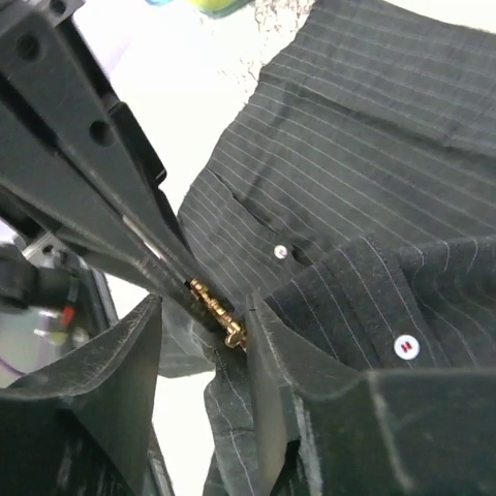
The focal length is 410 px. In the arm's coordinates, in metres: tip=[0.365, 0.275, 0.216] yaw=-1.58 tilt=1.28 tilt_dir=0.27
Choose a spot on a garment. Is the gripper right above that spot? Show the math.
Garment: at (382, 155)
Spot straight below the gripper: (205, 304)
Offset right in the picture ≈ 0.015 m
Offset up in the picture ≈ 0.136 m
Picture right, in the arm's axes = (cos(yaw), sin(yaw)) = (cos(-1.58), sin(-1.58)) = (-0.009, -1.000)
Picture up, in the arm's axes = (-sin(yaw), cos(yaw)) = (1.000, -0.009)
Move = offset right * picture right + offset up * picture up = 0.015 * (-0.009, -1.000) + 0.136 * (1.000, -0.009) = (0.136, -0.016) m
Target = tip + move = (0.365, 0.275) + (0.136, -0.016) = (0.501, 0.259) m
Distance to move = sqrt(0.136^2 + (-0.016)^2) = 0.137 m
Lined up (within 0.02 m)? 0.137 >= 0.02, so no
